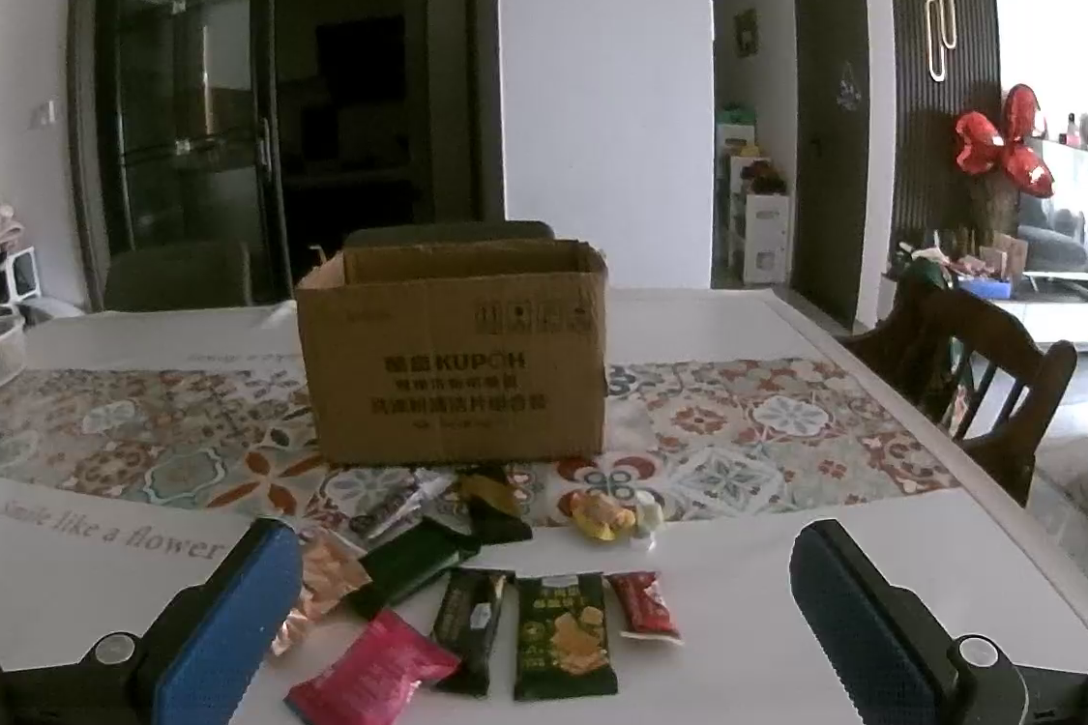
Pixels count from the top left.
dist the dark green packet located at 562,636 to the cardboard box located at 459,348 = 217 millimetres
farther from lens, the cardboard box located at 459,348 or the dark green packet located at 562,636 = the cardboard box
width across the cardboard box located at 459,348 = 222 millimetres
